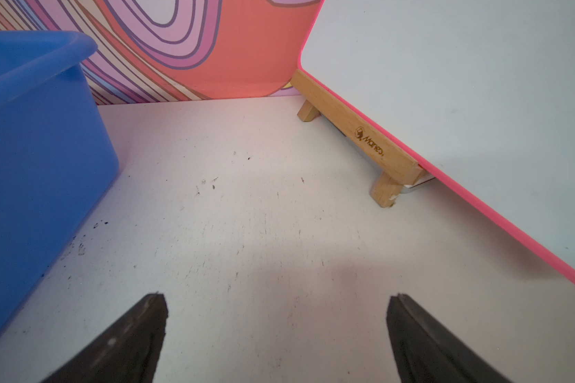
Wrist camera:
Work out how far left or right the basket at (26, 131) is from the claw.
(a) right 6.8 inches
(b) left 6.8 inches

(b)

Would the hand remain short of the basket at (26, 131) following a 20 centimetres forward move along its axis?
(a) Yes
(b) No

(b)

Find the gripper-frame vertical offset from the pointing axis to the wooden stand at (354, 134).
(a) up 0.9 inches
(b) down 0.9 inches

(a)

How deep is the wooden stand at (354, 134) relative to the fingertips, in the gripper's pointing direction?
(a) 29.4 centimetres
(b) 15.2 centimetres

(b)

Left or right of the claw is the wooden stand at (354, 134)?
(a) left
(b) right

(b)

